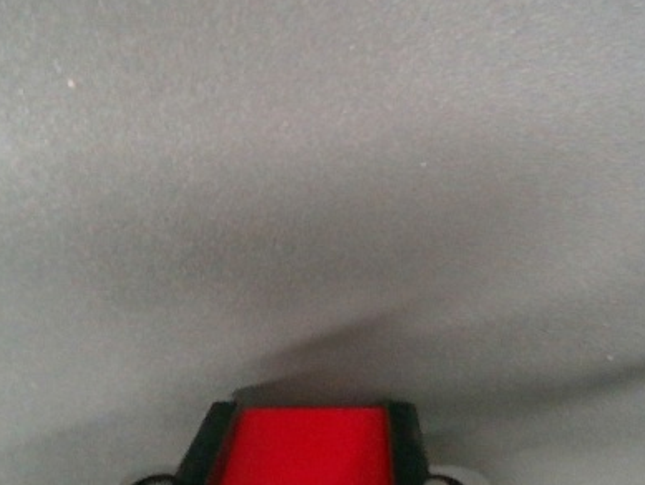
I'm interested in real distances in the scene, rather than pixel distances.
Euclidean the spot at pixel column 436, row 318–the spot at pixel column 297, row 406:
4.0 cm
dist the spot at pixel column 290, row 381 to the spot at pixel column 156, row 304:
3.6 cm
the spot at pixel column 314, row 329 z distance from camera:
14.8 cm
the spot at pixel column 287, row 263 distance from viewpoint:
14.4 cm
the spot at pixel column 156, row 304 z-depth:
14.9 cm
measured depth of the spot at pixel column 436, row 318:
14.5 cm
